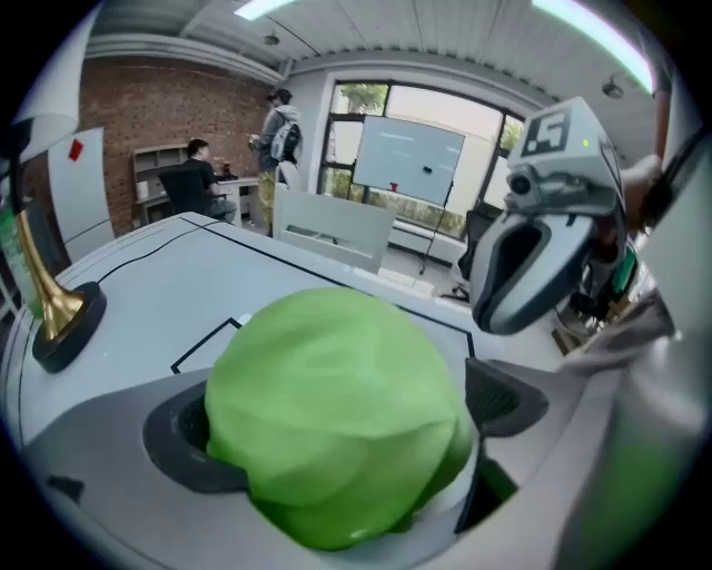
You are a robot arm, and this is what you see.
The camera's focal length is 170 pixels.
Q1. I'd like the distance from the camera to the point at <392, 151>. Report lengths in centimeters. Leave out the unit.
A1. 165.1

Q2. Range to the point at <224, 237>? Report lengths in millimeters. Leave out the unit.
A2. 261

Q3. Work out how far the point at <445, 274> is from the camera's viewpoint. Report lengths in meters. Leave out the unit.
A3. 2.277

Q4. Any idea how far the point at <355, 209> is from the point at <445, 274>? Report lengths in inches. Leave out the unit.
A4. 89.0

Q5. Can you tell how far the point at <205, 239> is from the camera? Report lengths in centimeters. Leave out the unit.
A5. 24.0

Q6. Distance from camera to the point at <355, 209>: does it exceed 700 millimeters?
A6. no

